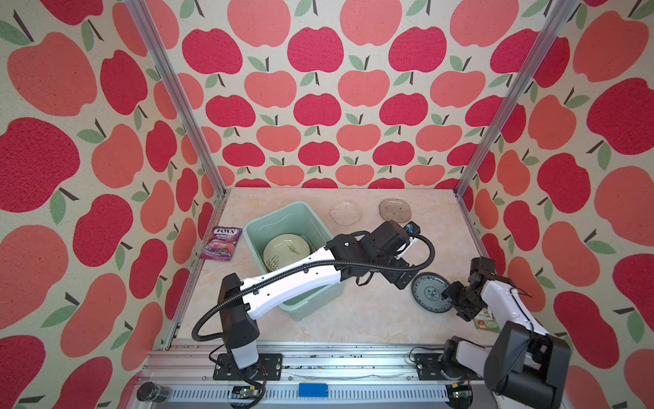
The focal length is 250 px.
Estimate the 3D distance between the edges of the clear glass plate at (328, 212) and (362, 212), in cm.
15.3
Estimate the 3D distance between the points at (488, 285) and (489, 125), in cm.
71.7
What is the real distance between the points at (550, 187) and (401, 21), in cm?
68.6
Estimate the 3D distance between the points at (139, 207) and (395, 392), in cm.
92.1
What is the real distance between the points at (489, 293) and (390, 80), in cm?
75.5
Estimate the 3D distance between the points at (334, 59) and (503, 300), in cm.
85.1
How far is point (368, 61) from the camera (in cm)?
85.7
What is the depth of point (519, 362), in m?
0.418
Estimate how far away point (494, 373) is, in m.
0.443
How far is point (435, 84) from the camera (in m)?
0.901
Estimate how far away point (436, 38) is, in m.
0.800
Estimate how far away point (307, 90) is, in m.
0.918
